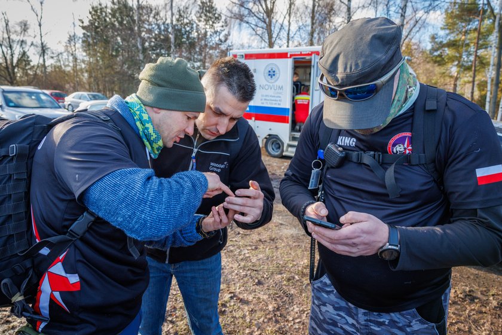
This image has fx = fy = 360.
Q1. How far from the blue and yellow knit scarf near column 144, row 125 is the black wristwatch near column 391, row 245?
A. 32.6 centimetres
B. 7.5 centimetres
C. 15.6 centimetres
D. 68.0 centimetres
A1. D

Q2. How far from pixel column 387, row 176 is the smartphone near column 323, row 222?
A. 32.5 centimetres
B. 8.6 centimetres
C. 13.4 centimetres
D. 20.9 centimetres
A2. D

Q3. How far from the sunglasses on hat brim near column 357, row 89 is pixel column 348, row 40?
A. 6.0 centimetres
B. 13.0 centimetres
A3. B

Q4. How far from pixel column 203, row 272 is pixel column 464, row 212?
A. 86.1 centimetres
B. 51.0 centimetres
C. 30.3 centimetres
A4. A

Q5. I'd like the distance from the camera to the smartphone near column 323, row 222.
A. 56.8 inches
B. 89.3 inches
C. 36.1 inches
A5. C

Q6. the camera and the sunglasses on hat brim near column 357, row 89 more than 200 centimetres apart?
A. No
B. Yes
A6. A

